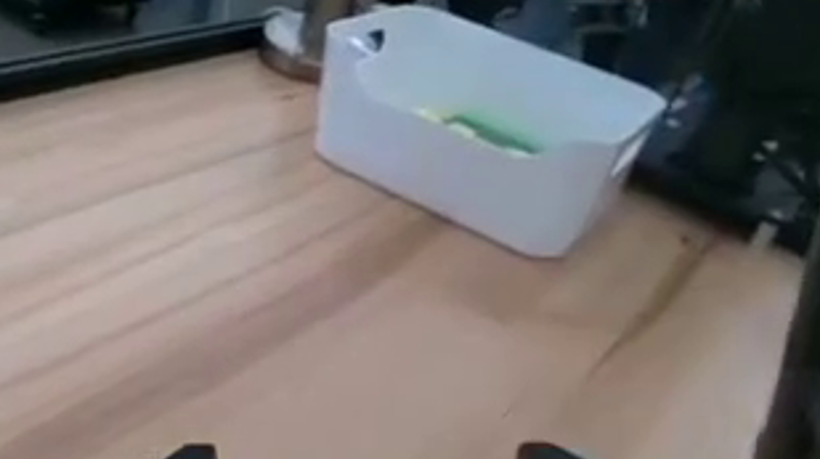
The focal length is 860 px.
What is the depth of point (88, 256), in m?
0.427
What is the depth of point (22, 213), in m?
0.447
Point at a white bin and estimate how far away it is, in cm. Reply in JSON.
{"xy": [444, 67], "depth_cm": 61.9}
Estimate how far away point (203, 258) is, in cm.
44.5
